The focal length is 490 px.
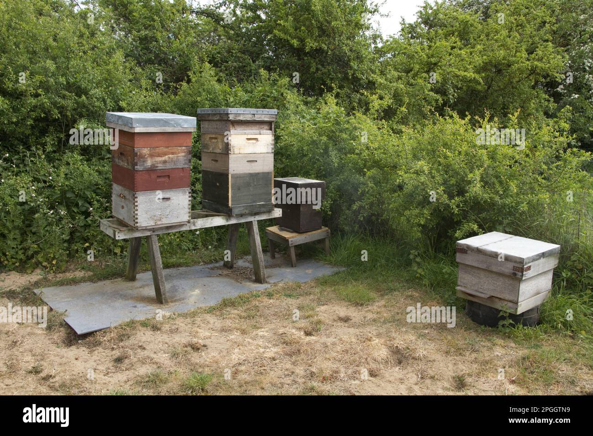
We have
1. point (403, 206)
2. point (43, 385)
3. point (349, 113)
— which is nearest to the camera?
point (43, 385)

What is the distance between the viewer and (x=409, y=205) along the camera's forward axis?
575 cm

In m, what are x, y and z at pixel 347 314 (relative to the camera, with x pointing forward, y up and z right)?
(4.93, -0.96, 0.51)

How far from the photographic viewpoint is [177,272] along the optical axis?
619 cm

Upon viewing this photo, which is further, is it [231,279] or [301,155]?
[301,155]

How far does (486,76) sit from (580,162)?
6.71m

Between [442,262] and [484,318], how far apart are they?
47.6 inches

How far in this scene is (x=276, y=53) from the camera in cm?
1165

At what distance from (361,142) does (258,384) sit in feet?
13.3

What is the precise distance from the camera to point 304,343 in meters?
4.21

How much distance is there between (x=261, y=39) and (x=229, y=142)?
7.53 m

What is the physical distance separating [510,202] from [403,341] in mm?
2022

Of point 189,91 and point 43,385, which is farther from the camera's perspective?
point 189,91

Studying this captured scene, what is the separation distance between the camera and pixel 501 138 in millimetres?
5566

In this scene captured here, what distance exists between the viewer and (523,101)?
477 inches

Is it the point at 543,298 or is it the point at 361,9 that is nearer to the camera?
the point at 543,298

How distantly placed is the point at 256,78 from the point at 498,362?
833 cm

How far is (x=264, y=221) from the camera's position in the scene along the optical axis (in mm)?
7562

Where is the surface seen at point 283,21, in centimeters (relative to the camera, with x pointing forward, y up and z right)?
(1093, 435, -30)

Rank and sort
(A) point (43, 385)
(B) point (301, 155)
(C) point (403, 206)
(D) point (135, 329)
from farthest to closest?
(B) point (301, 155), (C) point (403, 206), (D) point (135, 329), (A) point (43, 385)

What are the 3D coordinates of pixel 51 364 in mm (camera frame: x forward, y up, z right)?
(3826, -1135, -1894)

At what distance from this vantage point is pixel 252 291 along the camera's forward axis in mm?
5547

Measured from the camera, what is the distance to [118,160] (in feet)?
15.9
